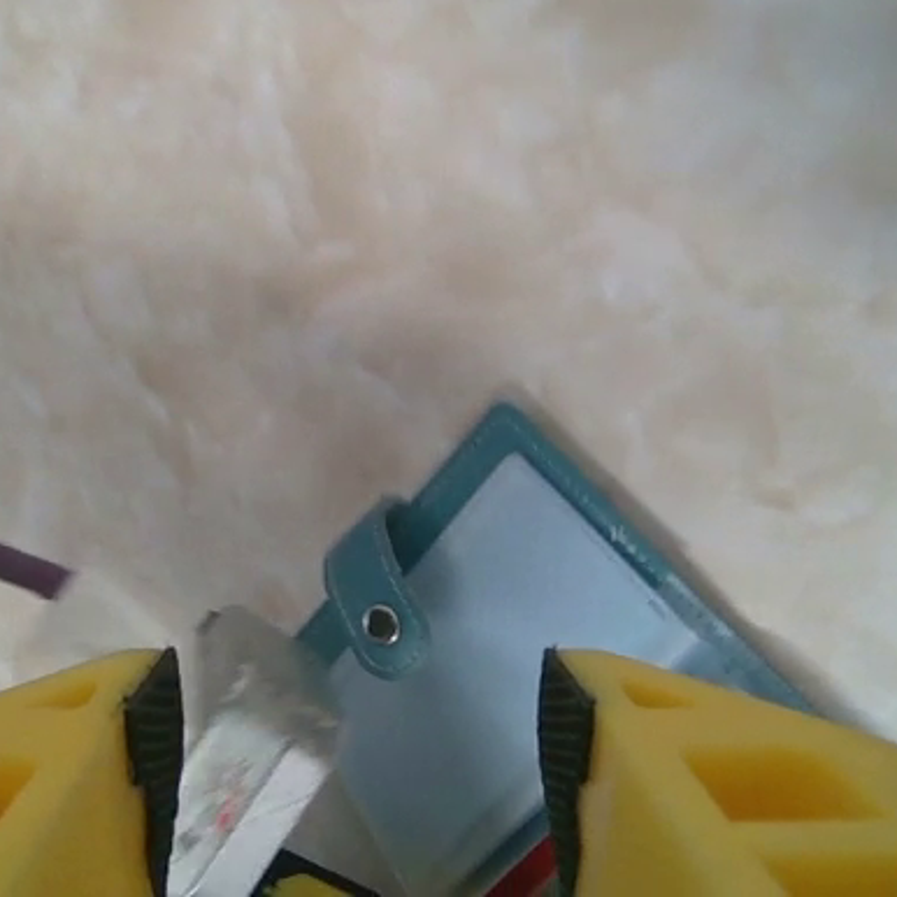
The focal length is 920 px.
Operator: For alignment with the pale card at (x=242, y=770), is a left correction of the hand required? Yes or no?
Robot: yes
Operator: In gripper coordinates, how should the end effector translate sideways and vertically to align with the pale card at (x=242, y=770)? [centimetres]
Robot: To line the gripper up with the pale card at (x=242, y=770) in its own frame, it should move 2.0 centimetres to the left and 6.4 centimetres down.
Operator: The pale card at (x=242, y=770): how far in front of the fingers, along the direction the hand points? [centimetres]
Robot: Along the gripper's pointing direction, the pale card at (x=242, y=770) lies ahead of the fingertips by 4.3 centimetres.
